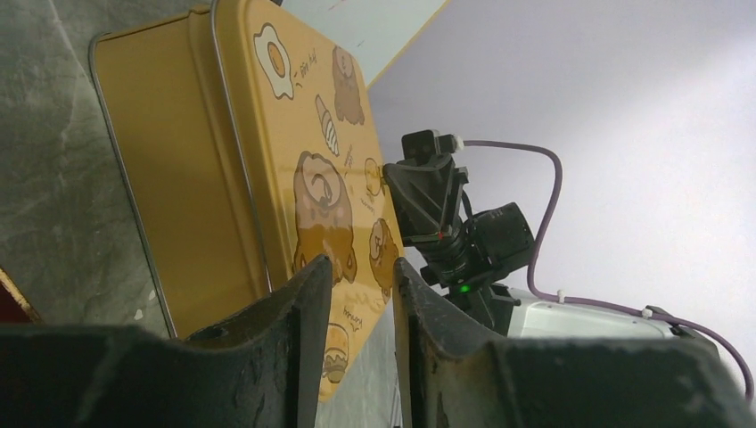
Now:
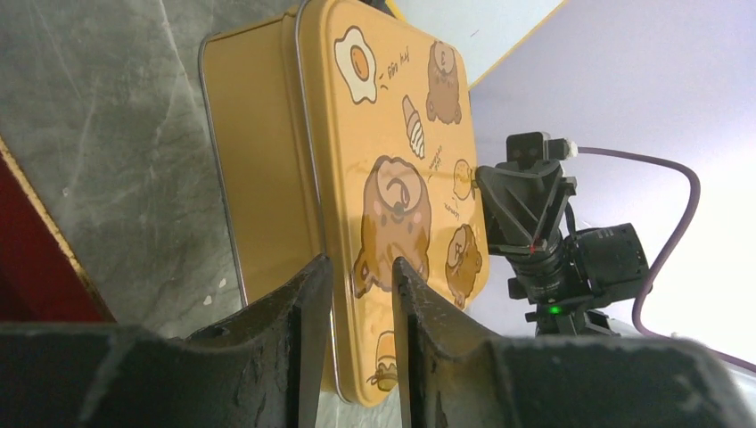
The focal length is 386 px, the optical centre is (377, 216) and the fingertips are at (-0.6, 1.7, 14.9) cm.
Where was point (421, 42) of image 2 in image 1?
[324, 45]
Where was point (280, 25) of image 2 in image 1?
[186, 22]
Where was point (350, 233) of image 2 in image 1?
[287, 227]
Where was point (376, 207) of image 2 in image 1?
[305, 201]
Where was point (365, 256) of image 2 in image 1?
[302, 249]
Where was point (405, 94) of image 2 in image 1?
[316, 94]
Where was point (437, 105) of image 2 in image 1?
[343, 106]
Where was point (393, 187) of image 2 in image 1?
[317, 183]
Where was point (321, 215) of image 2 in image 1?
[255, 212]
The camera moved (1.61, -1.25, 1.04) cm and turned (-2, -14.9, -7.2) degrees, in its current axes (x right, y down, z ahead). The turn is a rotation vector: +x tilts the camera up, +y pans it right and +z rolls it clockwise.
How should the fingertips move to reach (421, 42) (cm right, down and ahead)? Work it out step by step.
Same point in image 1: (324, 45)
Lens distortion: small
Corrected for the turn = (324, 45) rotated by (2, 14.9, 7.2) degrees = (448, 29)
Parallax in x = 448 - 421 = 27 px
Pixels from centre = 448 - 377 = 71 px
Depth = (focal length * move right - pixels from centre * move ahead) / parallax = (386 * 1.61 - 71 * 1.04) / 27 = (621.46 - 73.84) / 27 = 547.62 / 27 = 20.3 cm
Right of the camera = (x - centre x) * depth / focal length = (421 - 377) * 20.3 / 386 = 2.3 cm
Down from the camera = (y - centre y) * depth / focal length = (42 - 216) * 20.3 / 386 = -9.2 cm
Offset = (right, down, depth) - fingertips = (2.3, -9.2, 20.3) - (-0.6, 1.7, 14.9) = (2.9, -10.9, 5.4) cm
Between the fingers? no
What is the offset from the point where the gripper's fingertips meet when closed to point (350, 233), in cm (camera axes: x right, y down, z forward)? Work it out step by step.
Same point in image 1: (287, 227)
Lens distortion: small
Corrected for the turn = (287, 227) rotated by (2, 14.9, 7.2) degrees = (389, 209)
Parallax in x = 389 - 350 = 39 px
Pixels from centre = 389 - 377 = 12 px
Depth = (focal length * move right - pixels from centre * move ahead) / parallax = (386 * 1.61 - 12 * 1.04) / 39 = (621.46 - 12.48) / 39 = 608.98 / 39 = 15.6 cm
Right of the camera = (x - centre x) * depth / focal length = (350 - 377) * 15.6 / 386 = -1.1 cm
Down from the camera = (y - centre y) * depth / focal length = (233 - 216) * 15.6 / 386 = 0.7 cm
Offset = (right, down, depth) - fingertips = (-1.1, 0.7, 15.6) - (-0.6, 1.7, 14.9) = (-0.5, -1.0, 0.7) cm
Between the fingers? maybe
